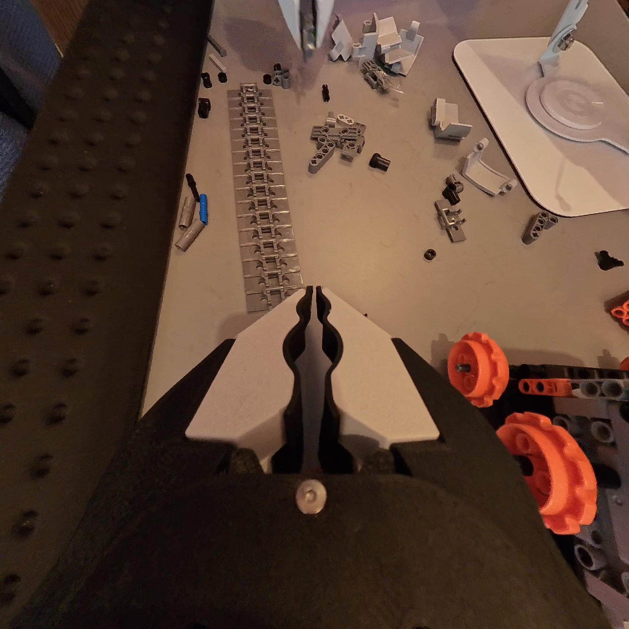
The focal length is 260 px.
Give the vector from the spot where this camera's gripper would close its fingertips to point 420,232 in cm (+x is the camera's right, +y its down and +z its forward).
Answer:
(8.1, -4.8, 5.0)

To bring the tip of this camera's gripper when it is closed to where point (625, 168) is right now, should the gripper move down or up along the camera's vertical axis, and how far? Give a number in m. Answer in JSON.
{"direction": "up", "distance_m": 0.116}

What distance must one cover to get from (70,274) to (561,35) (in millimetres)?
463

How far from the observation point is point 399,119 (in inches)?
9.43

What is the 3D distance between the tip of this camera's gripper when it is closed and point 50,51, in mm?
260

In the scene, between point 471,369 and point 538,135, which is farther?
point 538,135

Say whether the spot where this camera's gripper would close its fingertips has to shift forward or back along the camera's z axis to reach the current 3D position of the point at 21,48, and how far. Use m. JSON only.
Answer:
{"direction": "forward", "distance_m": 0.021}

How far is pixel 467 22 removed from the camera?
29.8 centimetres

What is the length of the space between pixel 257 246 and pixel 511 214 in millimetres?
205

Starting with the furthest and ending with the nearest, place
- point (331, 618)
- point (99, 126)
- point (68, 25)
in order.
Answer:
point (68, 25) → point (99, 126) → point (331, 618)

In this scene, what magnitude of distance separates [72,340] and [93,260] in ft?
0.154

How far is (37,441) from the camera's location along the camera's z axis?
0.122 m

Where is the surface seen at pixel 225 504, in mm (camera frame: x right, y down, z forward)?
(-16, 35, 48)

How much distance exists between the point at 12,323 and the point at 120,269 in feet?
0.187

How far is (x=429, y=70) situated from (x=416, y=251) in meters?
0.213

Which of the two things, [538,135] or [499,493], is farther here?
[538,135]

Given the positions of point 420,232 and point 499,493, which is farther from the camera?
point 420,232

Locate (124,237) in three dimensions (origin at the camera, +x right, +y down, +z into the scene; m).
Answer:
(-0.114, -0.046, 0.159)

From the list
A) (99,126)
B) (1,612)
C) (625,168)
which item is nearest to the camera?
(1,612)

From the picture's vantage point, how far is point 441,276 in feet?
0.629

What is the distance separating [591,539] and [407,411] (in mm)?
109

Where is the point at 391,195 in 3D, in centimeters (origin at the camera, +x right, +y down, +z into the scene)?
(6.2, -9.6, 21.2)

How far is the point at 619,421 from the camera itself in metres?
0.096

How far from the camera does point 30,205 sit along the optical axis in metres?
0.159

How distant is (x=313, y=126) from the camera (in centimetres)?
22.1

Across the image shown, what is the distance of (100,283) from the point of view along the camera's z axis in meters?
0.148

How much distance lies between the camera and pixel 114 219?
0.162 m
